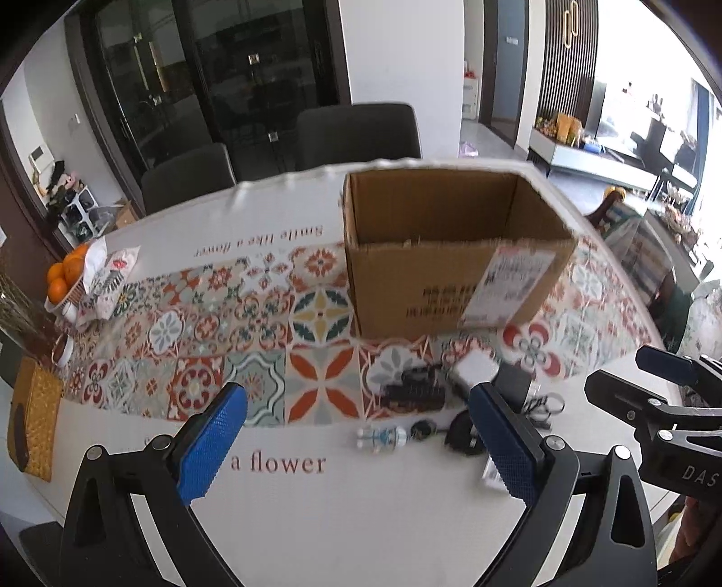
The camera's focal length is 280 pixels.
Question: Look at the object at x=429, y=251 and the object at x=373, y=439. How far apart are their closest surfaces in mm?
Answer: 107 millimeters.

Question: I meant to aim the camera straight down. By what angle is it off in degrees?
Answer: 38°.

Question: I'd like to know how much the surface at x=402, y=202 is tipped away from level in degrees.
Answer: 87°.

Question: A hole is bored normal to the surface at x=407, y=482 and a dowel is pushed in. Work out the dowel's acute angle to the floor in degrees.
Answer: 90°.

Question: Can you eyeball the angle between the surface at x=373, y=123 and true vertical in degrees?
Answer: 26°.

